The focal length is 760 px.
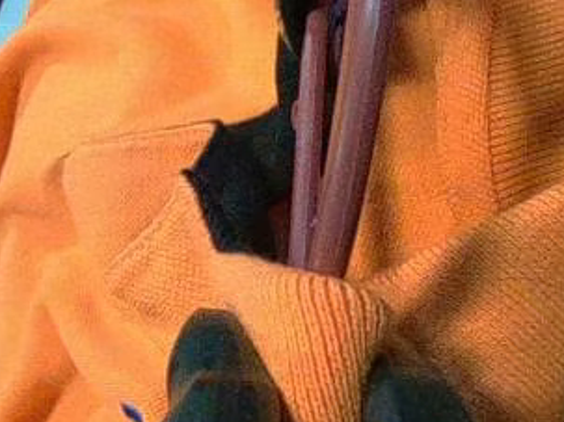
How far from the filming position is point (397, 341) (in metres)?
0.08

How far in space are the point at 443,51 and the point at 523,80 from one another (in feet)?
0.04

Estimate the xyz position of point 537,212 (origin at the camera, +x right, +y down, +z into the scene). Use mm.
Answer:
(34, 1, 104)

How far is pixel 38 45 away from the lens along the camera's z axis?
0.28 metres

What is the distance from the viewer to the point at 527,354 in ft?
0.33

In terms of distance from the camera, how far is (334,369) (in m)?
0.08

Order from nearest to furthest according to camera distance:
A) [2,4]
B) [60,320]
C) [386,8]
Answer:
[386,8], [60,320], [2,4]

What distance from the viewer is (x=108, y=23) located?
9.51 inches

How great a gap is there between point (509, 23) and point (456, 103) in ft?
0.04

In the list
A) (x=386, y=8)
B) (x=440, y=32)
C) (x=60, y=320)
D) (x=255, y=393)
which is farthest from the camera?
(x=60, y=320)

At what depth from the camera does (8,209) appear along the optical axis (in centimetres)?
23.4

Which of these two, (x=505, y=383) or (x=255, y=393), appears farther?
(x=505, y=383)

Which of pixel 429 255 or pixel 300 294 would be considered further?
pixel 429 255

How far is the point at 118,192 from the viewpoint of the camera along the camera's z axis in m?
0.17

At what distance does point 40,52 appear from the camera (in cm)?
28.0

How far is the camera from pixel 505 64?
0.380 ft

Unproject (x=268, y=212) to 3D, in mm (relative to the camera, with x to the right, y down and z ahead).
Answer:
(-2, 1, 124)

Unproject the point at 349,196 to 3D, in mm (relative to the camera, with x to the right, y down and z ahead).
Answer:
(8, -2, 96)

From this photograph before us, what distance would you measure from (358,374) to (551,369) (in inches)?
1.59

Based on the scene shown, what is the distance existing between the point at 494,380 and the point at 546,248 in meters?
0.02
